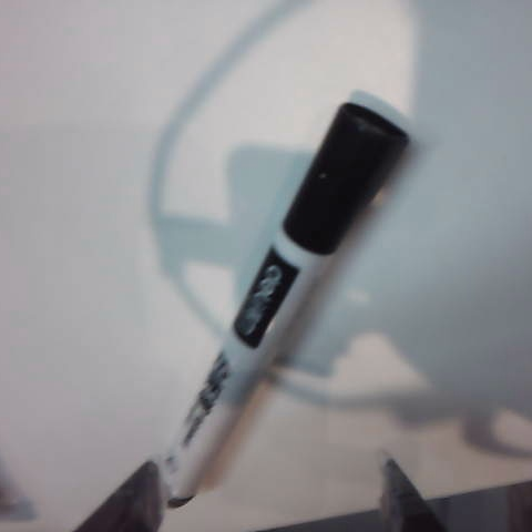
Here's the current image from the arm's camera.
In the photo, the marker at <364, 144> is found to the right of the gripper.
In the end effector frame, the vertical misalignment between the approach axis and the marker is 0.049m up.
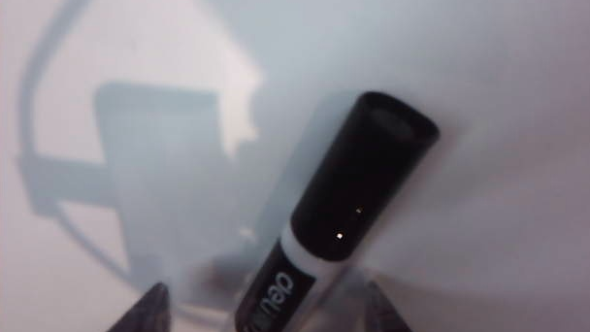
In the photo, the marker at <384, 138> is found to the right of the gripper.
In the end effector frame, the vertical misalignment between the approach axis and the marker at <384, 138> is 0.038m up.
